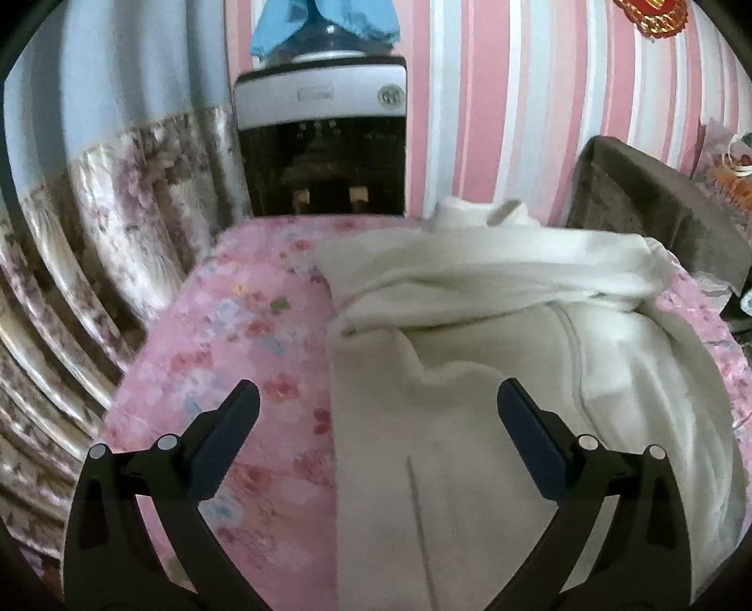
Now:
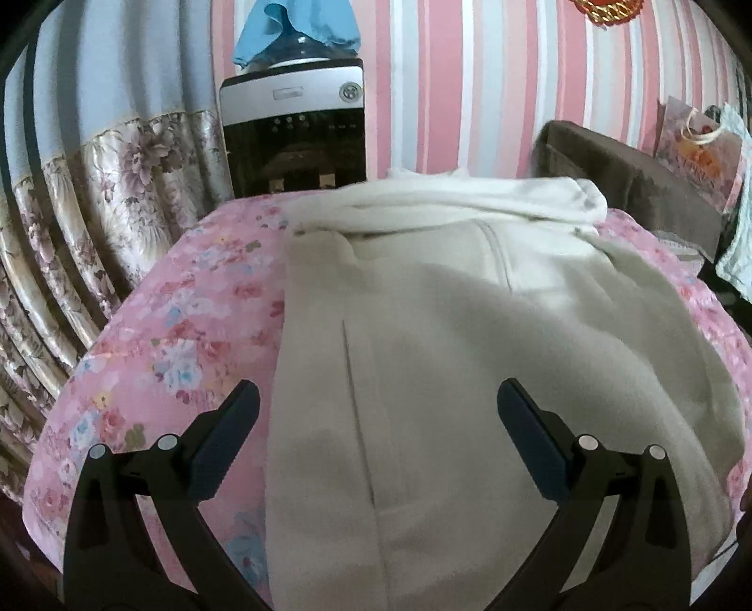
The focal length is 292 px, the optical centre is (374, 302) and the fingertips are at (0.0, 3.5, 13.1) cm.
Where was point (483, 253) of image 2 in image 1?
[561, 352]
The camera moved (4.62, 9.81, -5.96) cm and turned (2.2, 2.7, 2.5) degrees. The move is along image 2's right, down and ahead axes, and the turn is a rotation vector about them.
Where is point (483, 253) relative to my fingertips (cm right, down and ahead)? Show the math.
Match in image 1: (561, 352)
Lens distortion: too large to triangulate
Estimated depth ≈ 28.4 cm
Right of the camera ≈ 11.2 cm
Down from the camera ≈ -5.1 cm
Offset = (right, down, depth) - fingertips = (11.2, -5.1, 28.4) - (0.0, 3.5, 13.1) = (11.2, -8.6, 15.3) cm
Would the fingertips close on that exact spot? no
